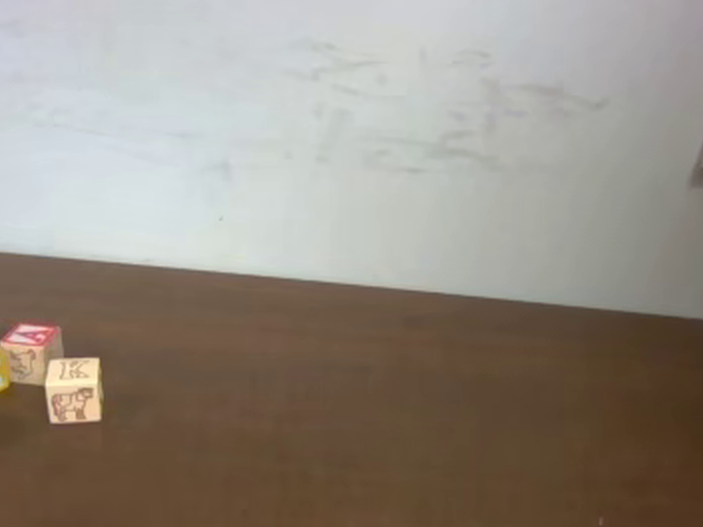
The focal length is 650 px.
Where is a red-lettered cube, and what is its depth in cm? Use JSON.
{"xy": [32, 341], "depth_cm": 42.9}
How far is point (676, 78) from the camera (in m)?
0.53
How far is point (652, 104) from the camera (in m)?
0.54
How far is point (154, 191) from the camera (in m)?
0.60
